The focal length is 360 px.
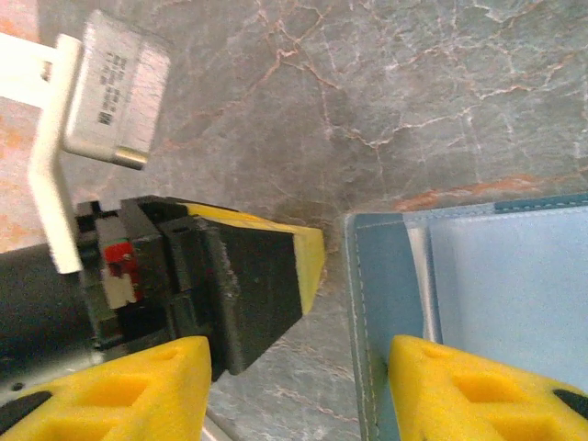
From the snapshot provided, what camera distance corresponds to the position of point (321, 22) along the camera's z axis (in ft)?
0.56

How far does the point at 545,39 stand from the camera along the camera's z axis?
0.11 meters

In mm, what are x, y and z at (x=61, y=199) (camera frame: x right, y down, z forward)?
(-68, -5, 102)

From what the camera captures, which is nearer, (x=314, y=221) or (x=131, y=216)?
(x=131, y=216)

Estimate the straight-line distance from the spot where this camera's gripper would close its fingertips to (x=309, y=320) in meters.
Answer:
0.10

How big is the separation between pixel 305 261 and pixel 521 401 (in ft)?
0.30

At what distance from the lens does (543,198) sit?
0.387 ft

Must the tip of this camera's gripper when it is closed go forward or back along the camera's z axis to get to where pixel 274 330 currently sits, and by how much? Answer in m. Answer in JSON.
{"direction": "forward", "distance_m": 0.046}

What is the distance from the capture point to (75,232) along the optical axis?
0.367 feet

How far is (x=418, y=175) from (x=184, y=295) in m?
0.10

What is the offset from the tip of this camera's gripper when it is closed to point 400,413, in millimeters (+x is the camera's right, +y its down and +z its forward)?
(24, 12, -9)

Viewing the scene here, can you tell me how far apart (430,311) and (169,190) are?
0.21m

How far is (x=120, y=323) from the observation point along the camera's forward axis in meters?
0.10

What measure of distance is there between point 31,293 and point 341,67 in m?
0.15

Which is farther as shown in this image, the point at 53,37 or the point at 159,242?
the point at 53,37

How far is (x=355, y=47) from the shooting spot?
160 mm

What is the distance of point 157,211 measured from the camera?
15.5 centimetres

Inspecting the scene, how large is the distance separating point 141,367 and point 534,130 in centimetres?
13.4

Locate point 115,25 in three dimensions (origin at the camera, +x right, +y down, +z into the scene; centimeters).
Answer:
(-5.5, -5.7, 10.6)

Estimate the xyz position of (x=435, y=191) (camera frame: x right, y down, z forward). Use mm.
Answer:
(54, -10, 142)

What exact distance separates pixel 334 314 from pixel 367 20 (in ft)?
0.45

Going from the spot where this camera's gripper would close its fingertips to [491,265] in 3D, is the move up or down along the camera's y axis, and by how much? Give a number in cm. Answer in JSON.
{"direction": "up", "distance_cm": 1.8}

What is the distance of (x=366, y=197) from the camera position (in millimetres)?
162

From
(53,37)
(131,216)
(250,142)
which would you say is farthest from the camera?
(53,37)

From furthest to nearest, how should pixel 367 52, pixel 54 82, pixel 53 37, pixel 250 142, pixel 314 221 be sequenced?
pixel 53 37
pixel 250 142
pixel 314 221
pixel 367 52
pixel 54 82

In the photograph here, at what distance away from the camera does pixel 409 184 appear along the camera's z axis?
0.486 ft
